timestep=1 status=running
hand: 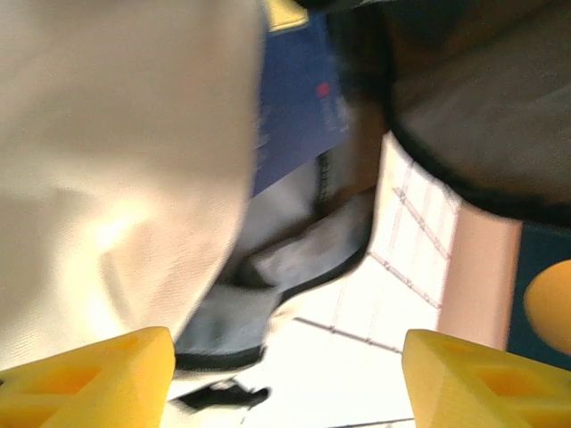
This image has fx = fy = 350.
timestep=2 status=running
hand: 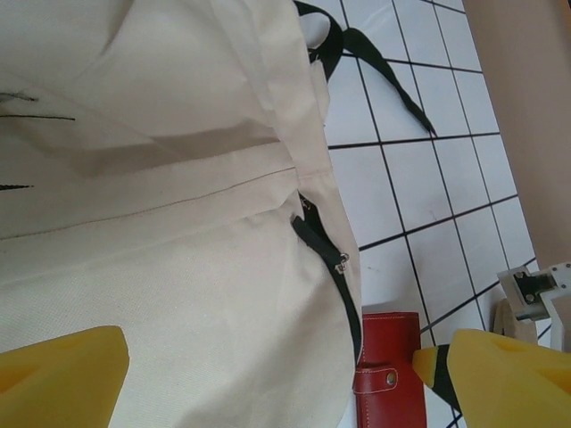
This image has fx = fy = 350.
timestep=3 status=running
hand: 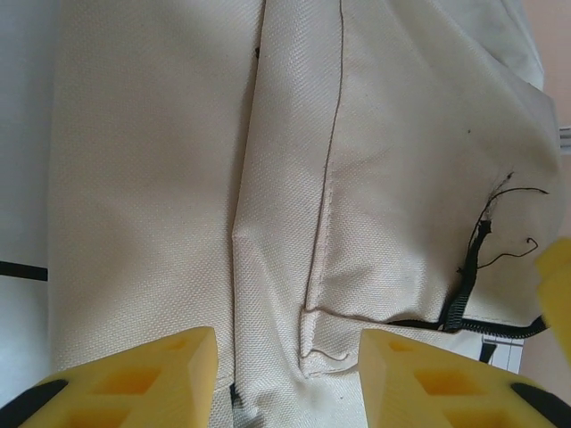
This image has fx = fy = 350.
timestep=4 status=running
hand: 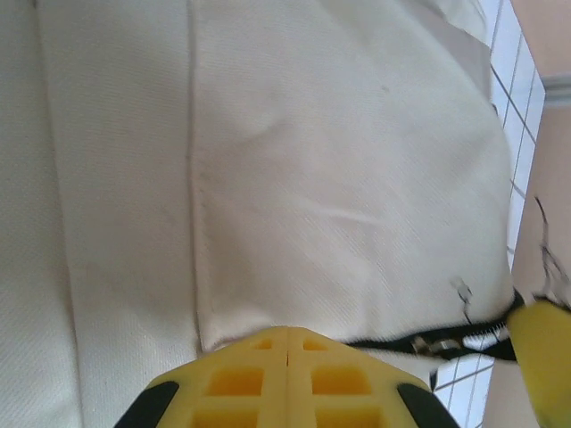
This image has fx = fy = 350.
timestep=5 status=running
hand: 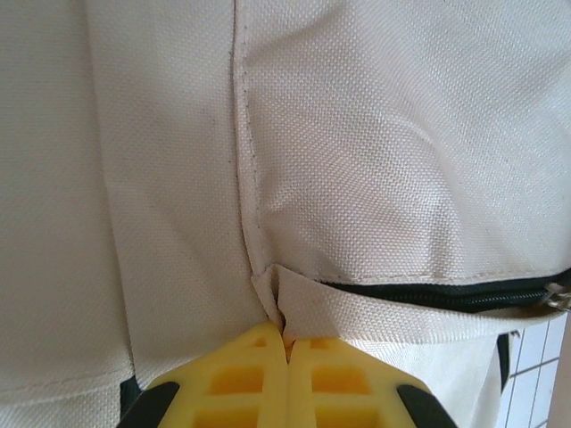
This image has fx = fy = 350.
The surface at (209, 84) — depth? 8.5 centimetres
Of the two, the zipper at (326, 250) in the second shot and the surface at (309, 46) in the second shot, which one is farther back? The surface at (309, 46) in the second shot
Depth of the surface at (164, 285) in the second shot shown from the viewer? 17.9 centimetres
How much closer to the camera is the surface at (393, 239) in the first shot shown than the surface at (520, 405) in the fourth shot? 11.6 centimetres
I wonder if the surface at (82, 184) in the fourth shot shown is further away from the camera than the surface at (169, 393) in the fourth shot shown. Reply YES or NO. YES
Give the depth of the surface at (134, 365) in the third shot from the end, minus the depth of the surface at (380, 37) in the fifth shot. -2.4 centimetres
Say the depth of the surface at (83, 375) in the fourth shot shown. 10.3 centimetres
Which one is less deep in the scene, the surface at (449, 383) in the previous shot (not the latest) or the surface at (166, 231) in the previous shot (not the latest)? The surface at (166, 231) in the previous shot (not the latest)
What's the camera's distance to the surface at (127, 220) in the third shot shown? 10.6 centimetres
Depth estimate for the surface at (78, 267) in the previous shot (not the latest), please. 9.9 centimetres
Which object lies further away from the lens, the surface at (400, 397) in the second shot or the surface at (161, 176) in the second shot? The surface at (400, 397) in the second shot
